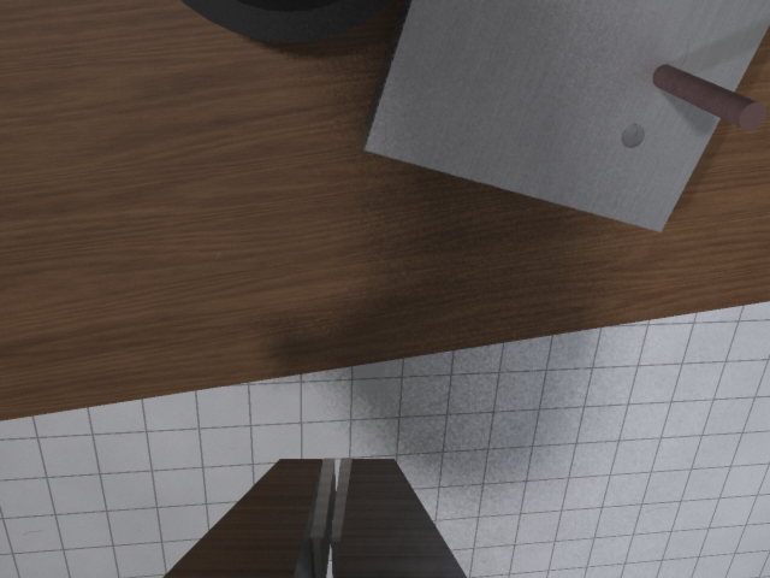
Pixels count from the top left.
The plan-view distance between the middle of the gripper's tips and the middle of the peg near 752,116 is 14.5 cm.
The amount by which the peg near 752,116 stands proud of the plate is 5.9 cm.
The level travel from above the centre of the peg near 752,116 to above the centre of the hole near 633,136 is 2.5 cm.
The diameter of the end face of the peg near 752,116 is 0.9 cm.
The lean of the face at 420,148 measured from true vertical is 90 deg.
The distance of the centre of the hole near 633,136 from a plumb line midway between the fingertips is 13.4 cm.
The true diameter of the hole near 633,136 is 1.0 cm.
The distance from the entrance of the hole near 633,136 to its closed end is 0.8 cm.
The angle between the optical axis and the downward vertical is 30 deg.
